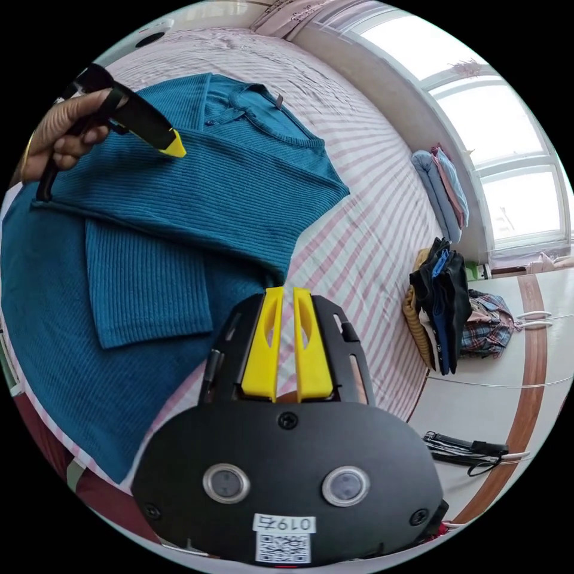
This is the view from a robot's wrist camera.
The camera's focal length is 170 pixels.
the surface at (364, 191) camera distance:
32.8cm
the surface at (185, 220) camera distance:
15.3cm
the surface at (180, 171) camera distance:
14.7cm
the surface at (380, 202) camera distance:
36.4cm
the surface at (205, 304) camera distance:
16.2cm
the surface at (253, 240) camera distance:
18.5cm
